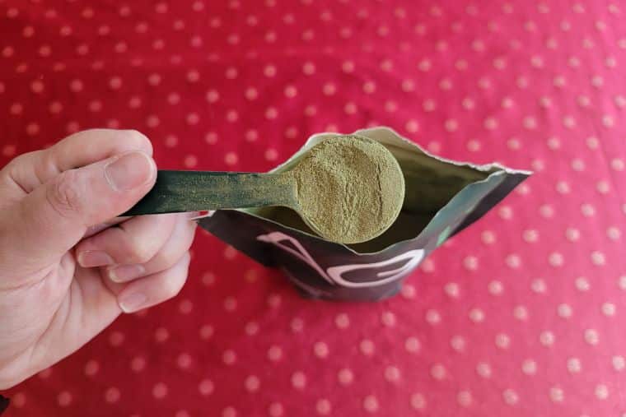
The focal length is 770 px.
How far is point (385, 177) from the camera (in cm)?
34.2
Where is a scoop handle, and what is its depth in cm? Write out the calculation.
Location: (212, 191)
Endpoints: (121, 214), (292, 186)
Size in pixels = sqrt((292 - 121)**2 + (214 - 186)**2) = 173 px
Real size ~ 7.3 cm
Depth = focal length * real size / size in pixels = 770 * 7.3 / 173 = 32.5 cm
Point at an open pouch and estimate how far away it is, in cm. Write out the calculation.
Location: (384, 253)
Endpoints: (240, 251), (527, 174)
Size in pixels = sqrt((527 - 240)**2 + (251 - 174)**2) = 297 px
Real size ~ 14.3 cm
Depth = focal length * real size / size in pixels = 770 * 14.3 / 297 = 37.1 cm
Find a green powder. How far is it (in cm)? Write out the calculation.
Location: (349, 188)
Endpoints: (298, 164), (399, 212)
Size in pixels = sqrt((399 - 298)**2 + (212 - 164)**2) = 112 px
Real size ~ 5.0 cm
Depth = focal length * real size / size in pixels = 770 * 5.0 / 112 = 34.4 cm
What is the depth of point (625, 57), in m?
0.500
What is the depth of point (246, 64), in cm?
50.7
